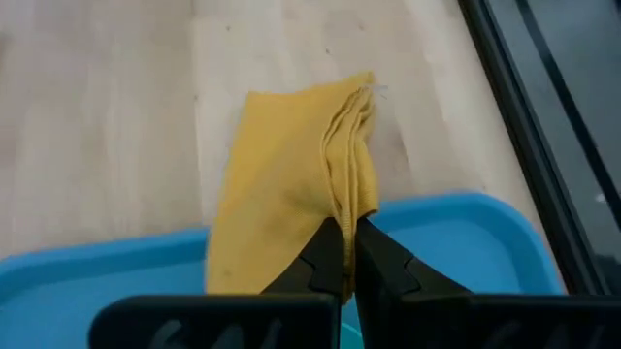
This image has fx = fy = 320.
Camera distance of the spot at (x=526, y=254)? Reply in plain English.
About 9.9 in.

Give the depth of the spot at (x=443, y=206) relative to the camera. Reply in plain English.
The spot at (x=443, y=206) sits about 10.1 in away.

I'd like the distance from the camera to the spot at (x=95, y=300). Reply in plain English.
8.7 in.

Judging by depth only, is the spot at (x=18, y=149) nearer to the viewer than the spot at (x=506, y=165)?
Yes

